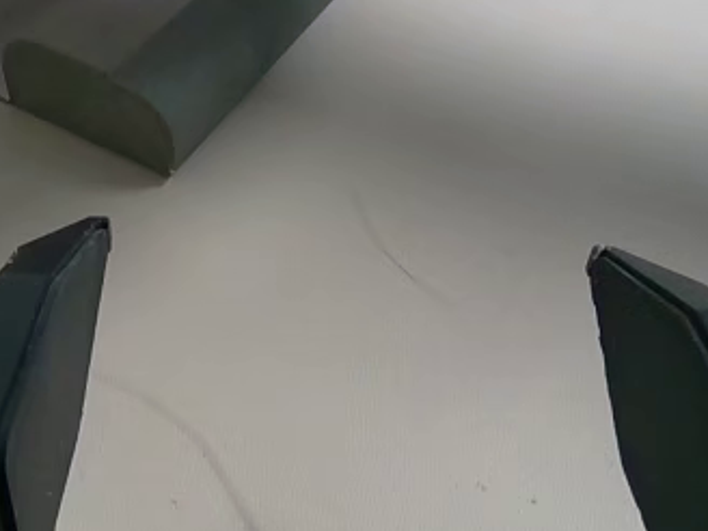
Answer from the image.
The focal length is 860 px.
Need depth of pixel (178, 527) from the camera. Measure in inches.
Roughly 6.9 in.
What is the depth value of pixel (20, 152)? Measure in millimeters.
I'd estimate 232 mm.
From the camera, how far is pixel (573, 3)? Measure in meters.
I'd say 0.312 m.
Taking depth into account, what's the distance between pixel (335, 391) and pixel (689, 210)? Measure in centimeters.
Straight line: 12.2 cm.
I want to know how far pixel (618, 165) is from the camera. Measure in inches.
Its depth is about 10.3 in.
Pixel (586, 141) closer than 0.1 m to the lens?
No.
